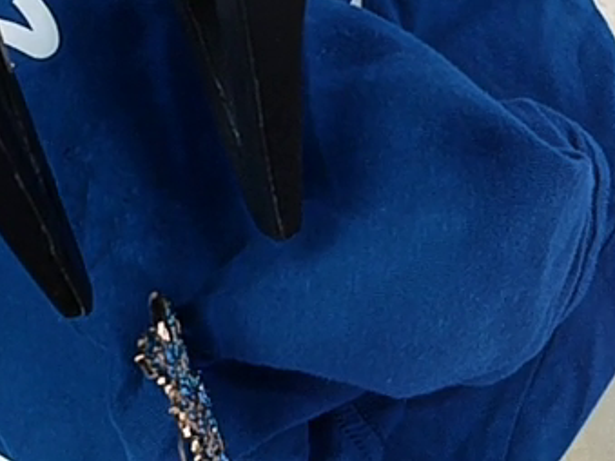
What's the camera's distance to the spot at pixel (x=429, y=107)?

about 11.6 cm

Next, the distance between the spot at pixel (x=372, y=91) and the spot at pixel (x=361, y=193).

about 2.1 cm

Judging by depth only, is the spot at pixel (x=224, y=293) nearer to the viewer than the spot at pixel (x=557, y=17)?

yes

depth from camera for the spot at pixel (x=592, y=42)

about 22.8 cm

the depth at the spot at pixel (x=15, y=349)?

about 15.8 cm

